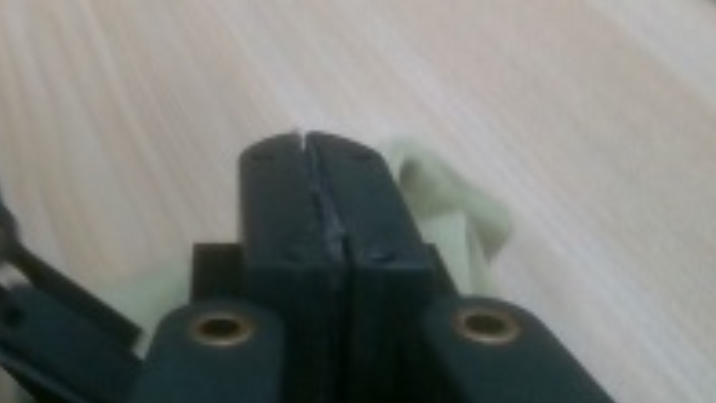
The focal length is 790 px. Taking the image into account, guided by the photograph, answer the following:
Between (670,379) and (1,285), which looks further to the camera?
(670,379)

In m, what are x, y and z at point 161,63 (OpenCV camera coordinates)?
(-0.052, -0.036, 0.202)

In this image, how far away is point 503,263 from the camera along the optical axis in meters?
0.17

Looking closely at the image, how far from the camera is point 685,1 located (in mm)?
205

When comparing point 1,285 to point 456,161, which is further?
point 456,161

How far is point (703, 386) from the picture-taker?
0.499 feet

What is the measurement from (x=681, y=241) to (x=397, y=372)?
11.1cm

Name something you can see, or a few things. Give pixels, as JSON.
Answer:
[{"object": "cloth", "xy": [441, 212]}]

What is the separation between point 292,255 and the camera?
73 millimetres

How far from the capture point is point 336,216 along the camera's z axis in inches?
3.15

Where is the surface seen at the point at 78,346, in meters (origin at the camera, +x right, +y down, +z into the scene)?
(-0.036, 0.019, 0.100)

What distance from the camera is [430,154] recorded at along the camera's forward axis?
0.570 feet

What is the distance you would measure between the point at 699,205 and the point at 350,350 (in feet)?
0.40

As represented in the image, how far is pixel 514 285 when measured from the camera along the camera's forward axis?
0.16 m

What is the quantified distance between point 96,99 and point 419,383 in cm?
15.1

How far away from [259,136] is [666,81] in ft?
0.31

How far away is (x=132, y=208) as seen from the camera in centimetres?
17.6
